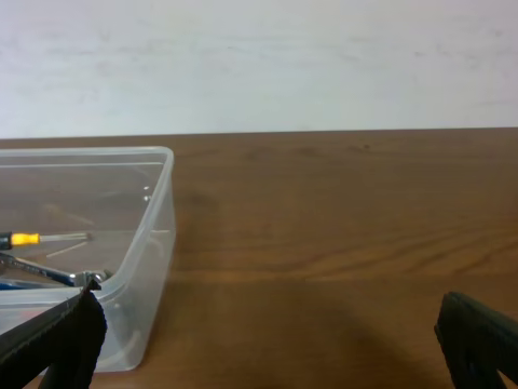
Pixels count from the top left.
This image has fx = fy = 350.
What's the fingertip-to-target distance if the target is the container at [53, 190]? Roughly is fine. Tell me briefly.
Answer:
0.34 metres.
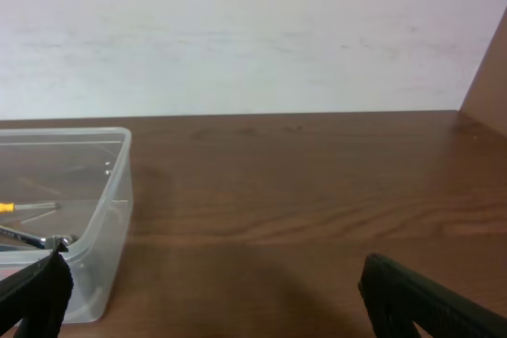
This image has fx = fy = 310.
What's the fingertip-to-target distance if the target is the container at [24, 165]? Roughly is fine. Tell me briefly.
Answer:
0.34 metres.
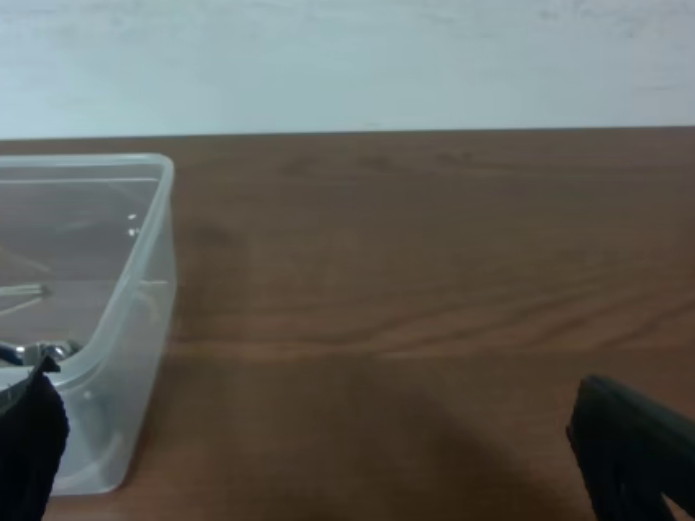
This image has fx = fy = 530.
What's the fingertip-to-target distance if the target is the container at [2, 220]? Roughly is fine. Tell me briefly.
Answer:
0.33 metres.
